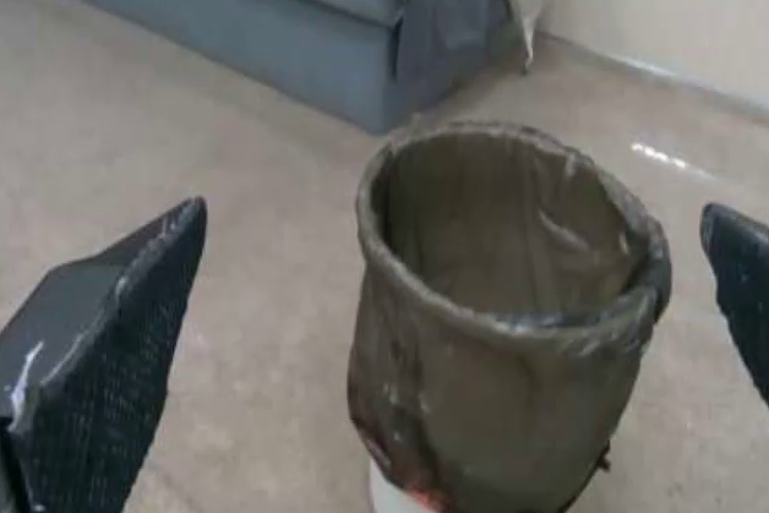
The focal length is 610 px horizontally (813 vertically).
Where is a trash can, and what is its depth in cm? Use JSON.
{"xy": [518, 279], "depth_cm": 62.4}
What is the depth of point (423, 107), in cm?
127.0
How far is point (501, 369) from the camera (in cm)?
40.5
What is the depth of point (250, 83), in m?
1.295
